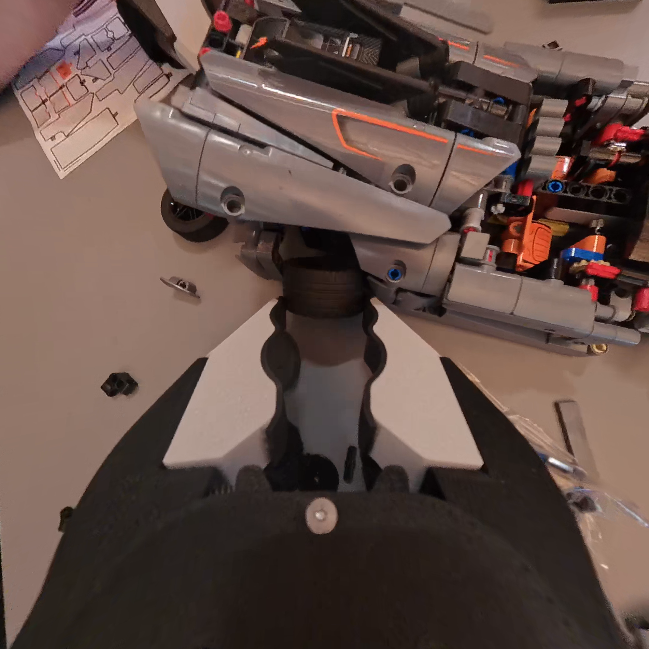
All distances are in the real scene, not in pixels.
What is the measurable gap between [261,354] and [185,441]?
0.034 meters

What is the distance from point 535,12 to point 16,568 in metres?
0.467

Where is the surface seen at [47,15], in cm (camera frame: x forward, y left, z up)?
(20.5, 20.5, 23.0)

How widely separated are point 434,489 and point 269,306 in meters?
0.087

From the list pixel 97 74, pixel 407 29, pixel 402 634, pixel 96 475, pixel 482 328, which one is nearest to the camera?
pixel 402 634

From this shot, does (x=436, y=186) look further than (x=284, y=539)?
Yes

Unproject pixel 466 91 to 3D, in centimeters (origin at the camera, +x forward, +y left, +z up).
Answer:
(10.1, -5.2, 8.5)

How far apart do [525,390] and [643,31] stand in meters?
0.219

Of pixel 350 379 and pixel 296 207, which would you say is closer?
pixel 296 207

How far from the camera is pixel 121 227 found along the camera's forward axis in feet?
0.646

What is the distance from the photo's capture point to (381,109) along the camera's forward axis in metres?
0.091

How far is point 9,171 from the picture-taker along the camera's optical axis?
22.4 centimetres

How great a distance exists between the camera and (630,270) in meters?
0.111

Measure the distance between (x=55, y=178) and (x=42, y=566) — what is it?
267 mm

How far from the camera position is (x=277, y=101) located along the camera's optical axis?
8.9 cm

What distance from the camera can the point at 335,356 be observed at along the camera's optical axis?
158 mm

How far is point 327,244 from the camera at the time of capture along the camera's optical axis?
0.126 metres

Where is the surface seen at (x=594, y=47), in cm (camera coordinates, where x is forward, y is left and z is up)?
(16.2, -15.9, 16.3)

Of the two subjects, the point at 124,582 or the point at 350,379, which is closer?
the point at 124,582

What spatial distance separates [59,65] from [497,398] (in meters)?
0.417

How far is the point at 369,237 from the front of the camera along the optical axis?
108mm

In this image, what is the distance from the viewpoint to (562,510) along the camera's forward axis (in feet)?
0.177

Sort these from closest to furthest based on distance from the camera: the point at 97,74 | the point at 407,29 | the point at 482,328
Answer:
the point at 407,29 < the point at 482,328 < the point at 97,74
